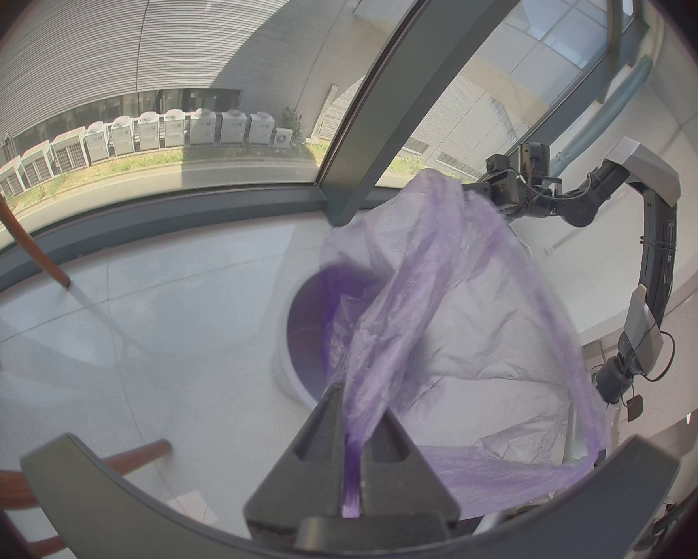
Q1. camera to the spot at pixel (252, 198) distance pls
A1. 51.0 cm

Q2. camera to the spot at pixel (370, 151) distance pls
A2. 47.0 cm

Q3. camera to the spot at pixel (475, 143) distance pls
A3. 90.2 cm

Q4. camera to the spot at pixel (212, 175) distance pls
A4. 44.2 cm

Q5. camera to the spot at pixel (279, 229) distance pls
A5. 57.4 cm

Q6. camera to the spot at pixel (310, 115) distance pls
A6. 44.3 cm

